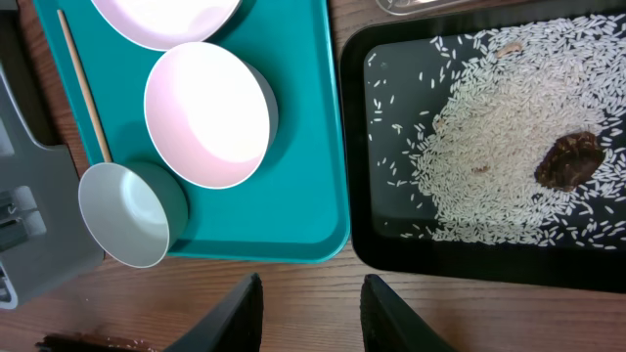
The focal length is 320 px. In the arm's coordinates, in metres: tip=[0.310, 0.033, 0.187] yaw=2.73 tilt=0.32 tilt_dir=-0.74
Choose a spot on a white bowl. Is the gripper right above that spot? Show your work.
White bowl: pixel (209, 101)
Where the gripper would land: (378, 146)
Error right in the picture ~ -0.157 m
Error up in the picture ~ 0.033 m
Picture right, in the arm's axes = (cos(yaw), sin(yaw)) = (cos(2.73), sin(2.73)) = (-0.916, 0.400)
Picture up, in the arm's axes = (-sin(yaw), cos(yaw)) = (-0.400, -0.916)
Move = error right * picture right + error up * picture up = -0.157 * (-0.916, 0.400) + 0.033 * (-0.400, -0.916) = (0.131, -0.093) m
Target = tip + move = (0.310, 0.033) + (0.131, -0.093) = (0.441, -0.060) m
Length of the move = sqrt(0.131**2 + (-0.093)**2) = 0.161 m
Lined up (within 0.02 m)? 0.161 >= 0.02, so no
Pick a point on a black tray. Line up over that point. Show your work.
Black tray: pixel (568, 267)
Where the gripper would land: (378, 146)
Error right in the picture ~ 0.150 m
Error up in the picture ~ -0.078 m
Picture right, in the arm's axes = (cos(yaw), sin(yaw)) = (cos(2.73), sin(2.73)) = (-0.916, 0.400)
Picture up, in the arm's axes = (-sin(yaw), cos(yaw)) = (-0.400, -0.916)
Move = error right * picture right + error up * picture up = 0.150 * (-0.916, 0.400) + (-0.078) * (-0.400, -0.916) = (-0.106, 0.131) m
Target = tip + move = (0.310, 0.033) + (-0.106, 0.131) = (0.204, 0.164) m
Length of the move = sqrt((-0.106)**2 + 0.131**2) = 0.169 m
Lined up already (within 0.02 m)? 0.169 >= 0.02, so no
